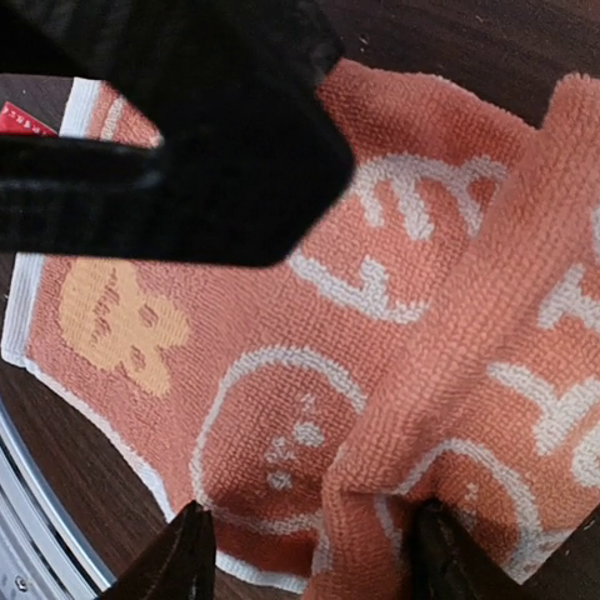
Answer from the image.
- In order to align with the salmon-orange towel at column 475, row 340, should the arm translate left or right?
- Right.
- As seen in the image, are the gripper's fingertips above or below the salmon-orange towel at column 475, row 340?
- Below.
